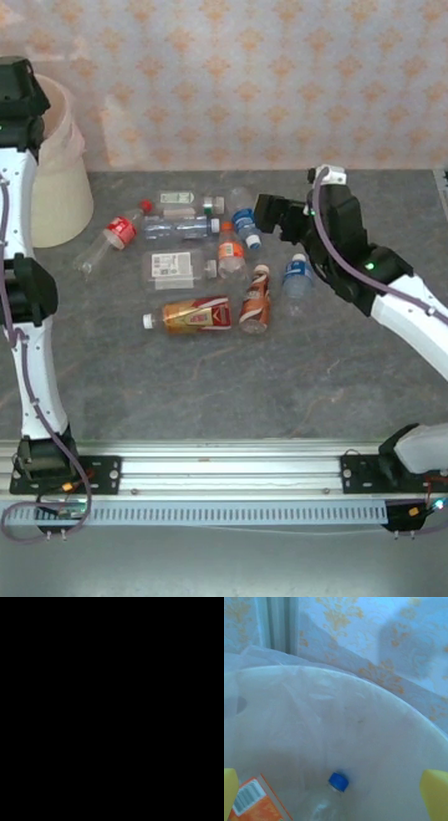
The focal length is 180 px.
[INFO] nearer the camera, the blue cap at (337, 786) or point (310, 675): Point (310, 675)
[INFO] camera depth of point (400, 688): 21 cm
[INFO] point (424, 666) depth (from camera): 19 cm
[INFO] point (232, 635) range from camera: 20 cm
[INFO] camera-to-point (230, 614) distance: 19 cm
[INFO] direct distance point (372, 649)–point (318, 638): 7 cm
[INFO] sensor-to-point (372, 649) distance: 20 cm
